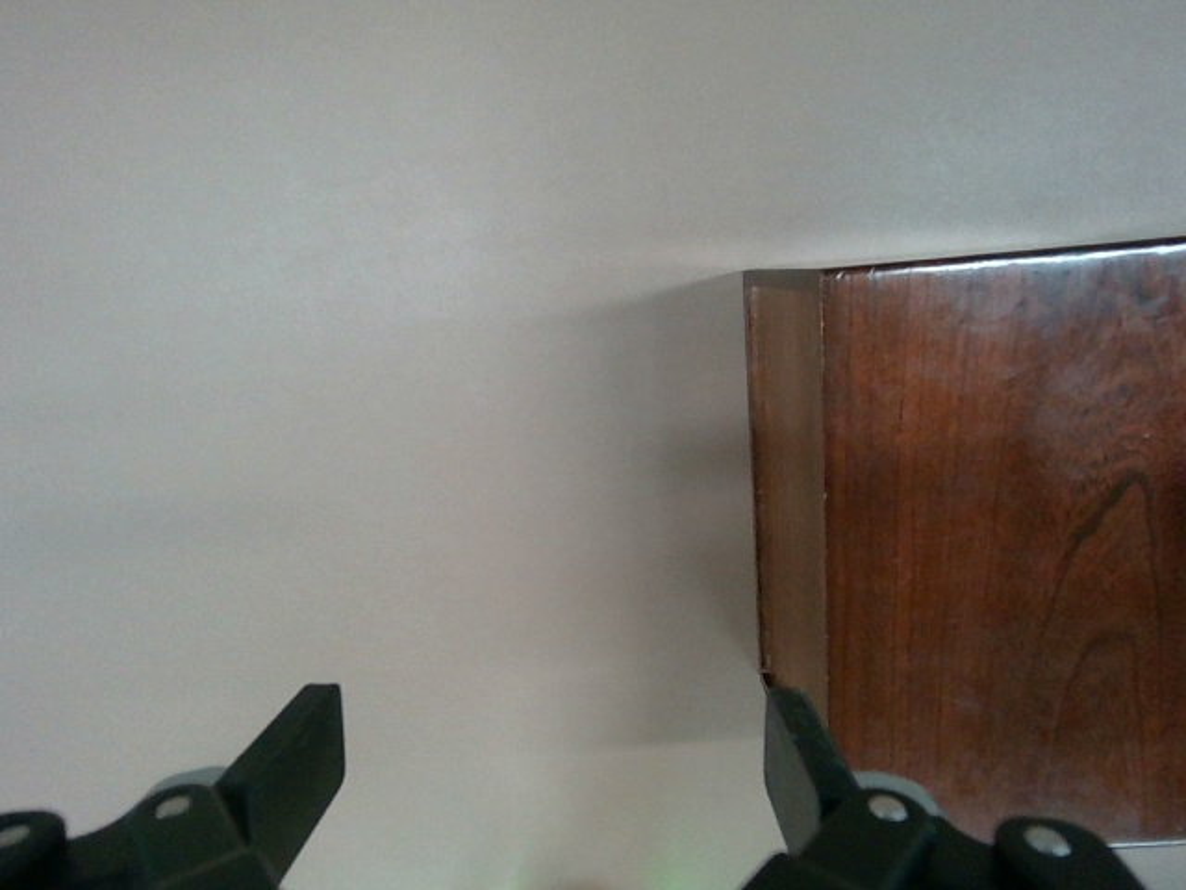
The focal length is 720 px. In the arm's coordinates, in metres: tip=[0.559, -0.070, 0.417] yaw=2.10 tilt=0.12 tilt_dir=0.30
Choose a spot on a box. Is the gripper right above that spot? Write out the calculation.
Box: pixel (1003, 557)
Where the gripper would land: (600, 421)
Error right in the image ~ 0.216 m
Error up in the image ~ -0.042 m
Image right, in the arm's axes = (cos(yaw), sin(yaw)) = (cos(2.10), sin(2.10)) = (-0.505, 0.863)
Image up, in the arm's axes = (-sin(yaw), cos(yaw)) = (-0.863, -0.505)
Move = error right * image right + error up * image up = 0.216 * (-0.505, 0.863) + (-0.042) * (-0.863, -0.505) = (-0.073, 0.208) m
New position = tip + move = (0.559, -0.070) + (-0.073, 0.208) = (0.486, 0.138) m
Length of the move = sqrt((-0.073)**2 + 0.208**2) = 0.220 m
Lined up (within 0.02 m)? 0.220 >= 0.02, so no
